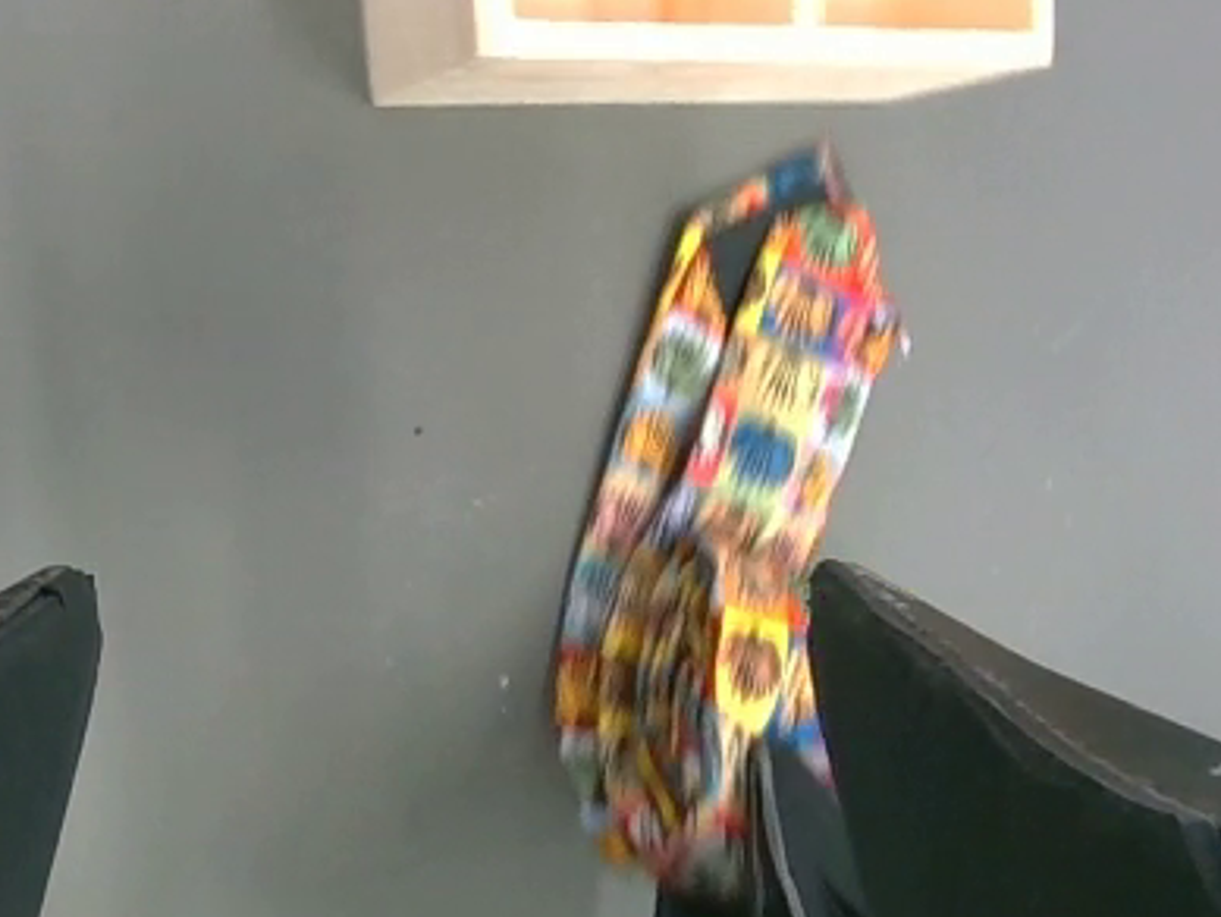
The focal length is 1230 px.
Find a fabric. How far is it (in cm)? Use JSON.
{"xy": [776, 328], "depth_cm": 31.8}
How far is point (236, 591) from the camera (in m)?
0.27
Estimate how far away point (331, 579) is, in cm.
27.8
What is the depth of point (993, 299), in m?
0.37
